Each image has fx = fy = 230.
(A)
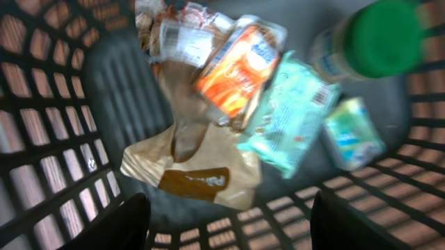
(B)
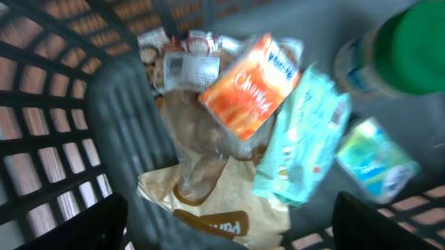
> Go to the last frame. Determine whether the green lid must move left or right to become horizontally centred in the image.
left
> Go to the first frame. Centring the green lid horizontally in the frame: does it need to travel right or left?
left
